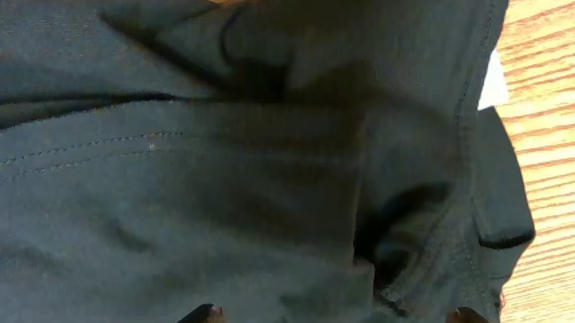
Estimate, in the real 3D scene, the distance from point <193, 258> to the small white tag at <494, 79>. Report lengths in inches.
6.1

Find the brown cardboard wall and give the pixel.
Not in view.

For this image, determine the depth of point <202, 135>. Report lengths in inches.
7.2

Guess how far point <480, 119> is from the lens. Report lengths in inches.
7.0

